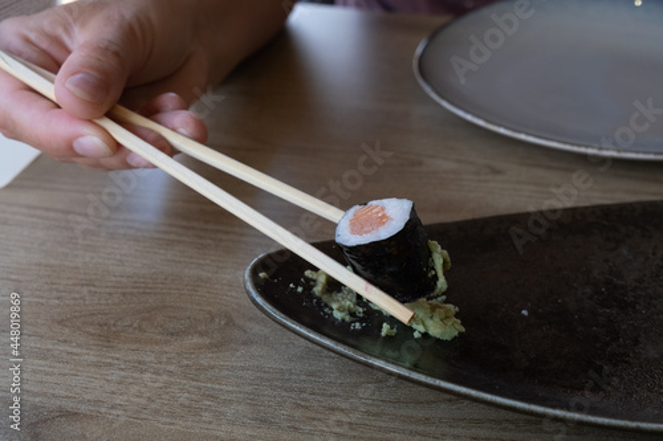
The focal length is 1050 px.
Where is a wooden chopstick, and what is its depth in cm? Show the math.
Position in the image: (218, 160)
Edge pixels: (5, 54), (340, 219)
Size in the image = sqrt((340 - 5)**2 + (219 - 54)**2) = 373 px
True size ~ 13.8 cm
Depth = focal length * true size / size in the image = 1050 * 13.8 / 373 = 38.8 cm
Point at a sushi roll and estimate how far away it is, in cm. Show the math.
Position in the image: (389, 248)
Edge pixels: (354, 207), (427, 294)
Size in the image = sqrt((427 - 354)**2 + (294 - 207)**2) = 114 px
True size ~ 3.8 cm
Depth = focal length * true size / size in the image = 1050 * 3.8 / 114 = 35.0 cm
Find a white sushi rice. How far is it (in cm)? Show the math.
Position in the image: (378, 233)
Edge pixels: (336, 239), (411, 207)
Size in the image = sqrt((411 - 336)**2 + (239 - 207)**2) = 82 px
True size ~ 2.8 cm
Depth = focal length * true size / size in the image = 1050 * 2.8 / 82 = 35.9 cm
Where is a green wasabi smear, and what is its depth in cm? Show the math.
Position in the image: (422, 307)
Edge pixels: (313, 293), (458, 309)
Size in the image = sqrt((458 - 313)**2 + (309 - 293)**2) = 146 px
True size ~ 5.0 cm
Depth = focal length * true size / size in the image = 1050 * 5.0 / 146 = 36.0 cm
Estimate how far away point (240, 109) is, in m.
0.528
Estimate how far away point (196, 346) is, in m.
0.374
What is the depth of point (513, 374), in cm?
34.7
